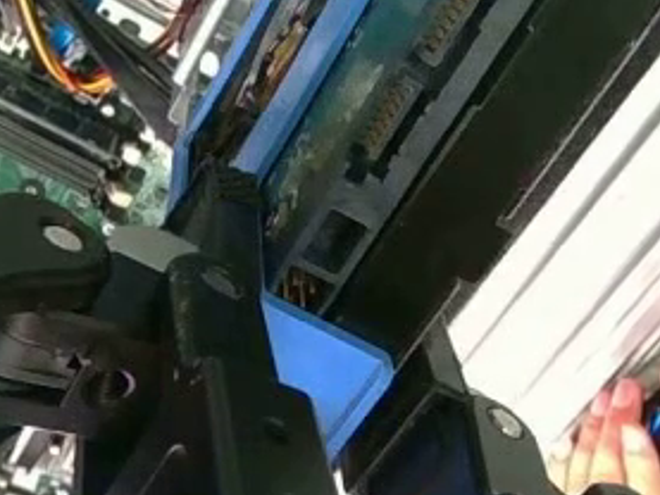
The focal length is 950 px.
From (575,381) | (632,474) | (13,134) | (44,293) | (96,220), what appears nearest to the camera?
(44,293)

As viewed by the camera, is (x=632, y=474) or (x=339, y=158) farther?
(x=632, y=474)

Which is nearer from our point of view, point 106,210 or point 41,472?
point 106,210

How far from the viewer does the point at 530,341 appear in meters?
0.500

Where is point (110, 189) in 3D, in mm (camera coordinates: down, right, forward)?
(-25, -95, 404)

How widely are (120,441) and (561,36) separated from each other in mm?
70

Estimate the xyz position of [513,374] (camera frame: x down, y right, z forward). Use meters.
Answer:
(0.068, 0.096, 0.508)

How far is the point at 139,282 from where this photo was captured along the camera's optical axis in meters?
0.114

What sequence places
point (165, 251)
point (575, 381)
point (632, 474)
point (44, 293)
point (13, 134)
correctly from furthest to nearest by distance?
point (575, 381) > point (632, 474) > point (13, 134) > point (165, 251) > point (44, 293)

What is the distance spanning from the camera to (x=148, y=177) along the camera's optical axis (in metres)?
0.417

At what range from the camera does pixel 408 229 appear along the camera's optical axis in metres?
0.127

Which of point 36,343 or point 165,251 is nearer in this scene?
point 36,343

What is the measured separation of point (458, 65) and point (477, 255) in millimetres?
25

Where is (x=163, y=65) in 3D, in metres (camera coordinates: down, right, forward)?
(-0.066, -0.061, 0.345)

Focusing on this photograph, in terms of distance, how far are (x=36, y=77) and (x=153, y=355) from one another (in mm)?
310

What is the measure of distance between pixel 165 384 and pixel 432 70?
0.052 metres

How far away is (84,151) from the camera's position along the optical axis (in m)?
0.405

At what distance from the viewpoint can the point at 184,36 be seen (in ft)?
1.098

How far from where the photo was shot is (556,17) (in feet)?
0.379

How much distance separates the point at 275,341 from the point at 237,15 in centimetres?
16.1

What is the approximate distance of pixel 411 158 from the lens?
124mm

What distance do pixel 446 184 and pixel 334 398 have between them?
0.104 feet

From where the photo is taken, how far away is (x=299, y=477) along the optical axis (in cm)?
8.4
